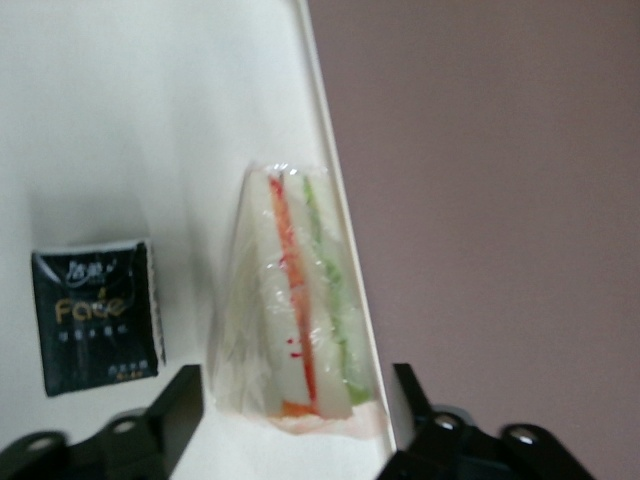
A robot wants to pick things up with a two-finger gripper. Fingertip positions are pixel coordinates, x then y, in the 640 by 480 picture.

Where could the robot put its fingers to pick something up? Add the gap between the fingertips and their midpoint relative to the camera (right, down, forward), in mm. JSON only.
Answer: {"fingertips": [[31, 321], [180, 301]], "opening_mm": 77, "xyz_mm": [-120, 39, 213]}

